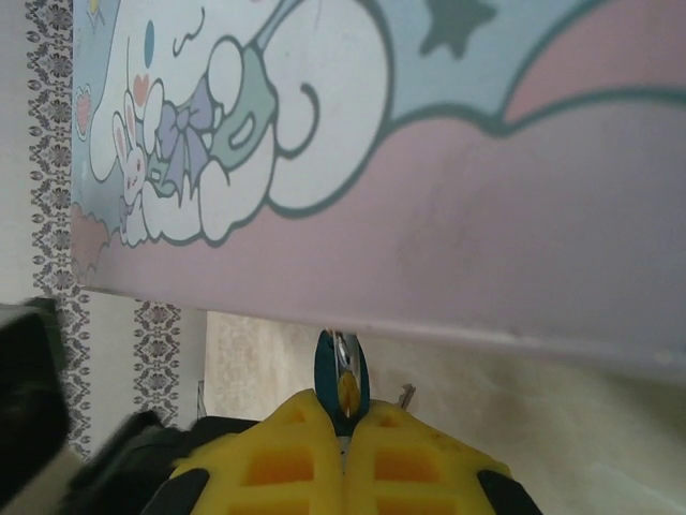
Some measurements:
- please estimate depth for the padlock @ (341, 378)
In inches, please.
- ~3.6 inches.
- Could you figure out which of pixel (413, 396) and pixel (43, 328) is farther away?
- Pixel (413, 396).
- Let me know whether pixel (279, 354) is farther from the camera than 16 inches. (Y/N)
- N.
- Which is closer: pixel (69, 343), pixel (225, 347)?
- Pixel (225, 347).
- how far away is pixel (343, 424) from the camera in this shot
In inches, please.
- ~3.1 inches.
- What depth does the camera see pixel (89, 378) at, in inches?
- ~25.7 inches.
